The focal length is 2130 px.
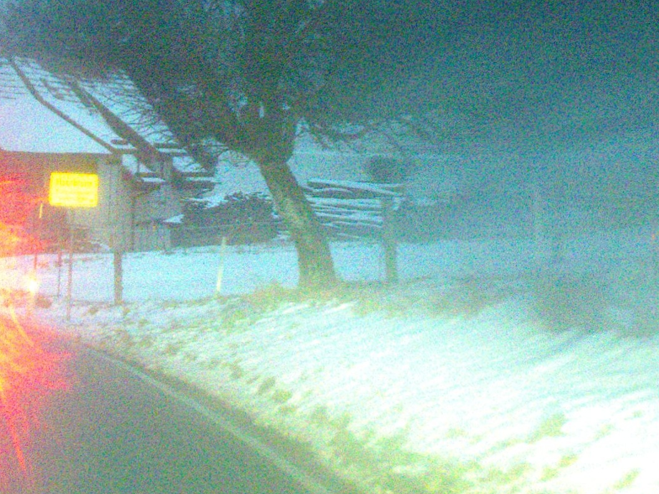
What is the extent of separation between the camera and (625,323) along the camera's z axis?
14904 millimetres

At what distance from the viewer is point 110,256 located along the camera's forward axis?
40.7 meters

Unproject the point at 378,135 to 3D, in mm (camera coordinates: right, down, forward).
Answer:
(712, -1633, 31598)

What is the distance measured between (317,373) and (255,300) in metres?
14.0

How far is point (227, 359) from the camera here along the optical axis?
982 inches

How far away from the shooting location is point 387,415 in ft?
51.1

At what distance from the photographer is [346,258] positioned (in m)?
30.0

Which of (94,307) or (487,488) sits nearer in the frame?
(487,488)

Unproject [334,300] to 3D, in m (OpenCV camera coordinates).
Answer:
(0.07, 0.72, 28.49)

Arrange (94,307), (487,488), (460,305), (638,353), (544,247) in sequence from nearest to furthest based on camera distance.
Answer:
(487,488) → (638,353) → (544,247) → (460,305) → (94,307)

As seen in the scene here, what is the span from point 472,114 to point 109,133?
36.1 ft

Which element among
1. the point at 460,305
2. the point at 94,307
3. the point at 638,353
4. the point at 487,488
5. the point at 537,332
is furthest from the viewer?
the point at 94,307

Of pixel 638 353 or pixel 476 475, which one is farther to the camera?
pixel 638 353

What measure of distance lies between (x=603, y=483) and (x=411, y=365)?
25.0 ft

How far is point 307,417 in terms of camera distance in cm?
1788

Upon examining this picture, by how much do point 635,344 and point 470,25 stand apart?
658 inches

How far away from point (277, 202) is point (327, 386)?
37.0 ft

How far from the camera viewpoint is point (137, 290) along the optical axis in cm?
4214

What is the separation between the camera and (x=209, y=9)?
2973cm

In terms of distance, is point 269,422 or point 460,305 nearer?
point 269,422

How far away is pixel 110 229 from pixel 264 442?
23.9 m

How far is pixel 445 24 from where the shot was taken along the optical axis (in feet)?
94.2

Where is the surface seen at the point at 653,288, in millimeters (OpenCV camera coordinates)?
(2575, 333, 17150)
